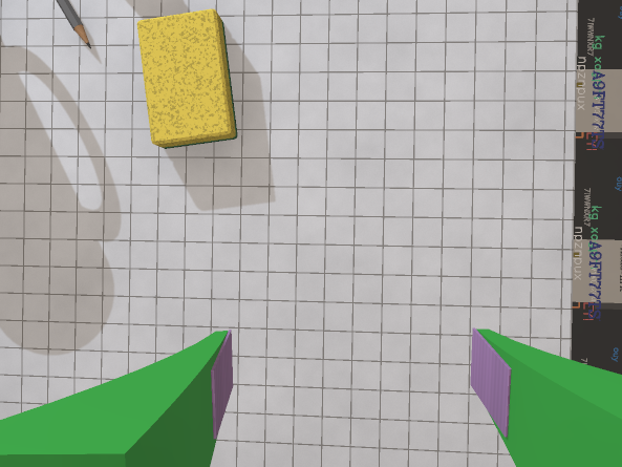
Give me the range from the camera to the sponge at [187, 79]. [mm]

405

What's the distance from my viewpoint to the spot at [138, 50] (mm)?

434

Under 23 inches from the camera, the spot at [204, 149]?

Yes.

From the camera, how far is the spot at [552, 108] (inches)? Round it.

16

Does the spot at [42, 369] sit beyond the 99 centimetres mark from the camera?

No.

